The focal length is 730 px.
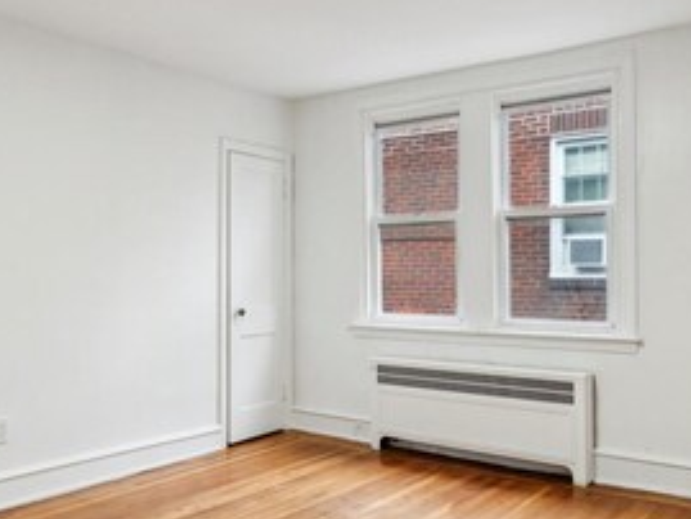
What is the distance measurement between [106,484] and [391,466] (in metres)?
1.84

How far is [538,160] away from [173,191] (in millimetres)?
2401

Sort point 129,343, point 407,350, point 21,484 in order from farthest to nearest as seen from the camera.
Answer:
point 407,350 → point 129,343 → point 21,484

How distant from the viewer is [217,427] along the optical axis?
16.9ft

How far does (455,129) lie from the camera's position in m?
5.29

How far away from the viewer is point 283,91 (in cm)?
564

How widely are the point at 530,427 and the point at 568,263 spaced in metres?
1.06

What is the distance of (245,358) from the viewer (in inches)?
214

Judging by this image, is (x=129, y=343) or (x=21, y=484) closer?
(x=21, y=484)

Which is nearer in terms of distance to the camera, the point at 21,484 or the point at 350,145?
the point at 21,484

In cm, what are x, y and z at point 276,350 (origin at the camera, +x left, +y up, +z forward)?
(57, -73, 575)

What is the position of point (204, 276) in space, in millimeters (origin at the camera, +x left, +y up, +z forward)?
(1007, -125, 5081)

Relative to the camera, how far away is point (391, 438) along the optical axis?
17.3ft

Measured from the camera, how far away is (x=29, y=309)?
155 inches

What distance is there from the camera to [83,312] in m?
4.23

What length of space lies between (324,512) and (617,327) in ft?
6.82

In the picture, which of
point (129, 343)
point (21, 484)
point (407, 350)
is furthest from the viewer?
point (407, 350)

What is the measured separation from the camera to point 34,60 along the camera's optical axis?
4015 millimetres

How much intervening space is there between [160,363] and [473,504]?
213 cm

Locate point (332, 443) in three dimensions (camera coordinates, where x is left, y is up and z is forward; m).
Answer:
(0.12, -1.39, 5.47)

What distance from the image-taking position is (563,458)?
4497 mm

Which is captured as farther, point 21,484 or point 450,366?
point 450,366

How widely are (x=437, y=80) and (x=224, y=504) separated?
3161mm
